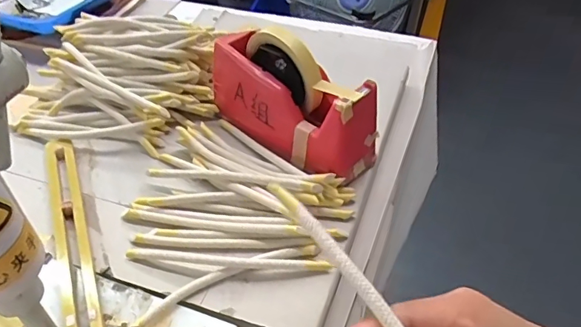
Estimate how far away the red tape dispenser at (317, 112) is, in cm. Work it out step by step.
Endpoints: (213, 54), (375, 149)
Physical span ~ 20.3 cm
Span in pixels = sqrt((375 - 213)**2 + (149 - 54)**2) = 188 px
Focal length ~ 470 px
Distance = focal length * physical span / span in pixels = 470 * 20.3 / 188 = 50.8 cm
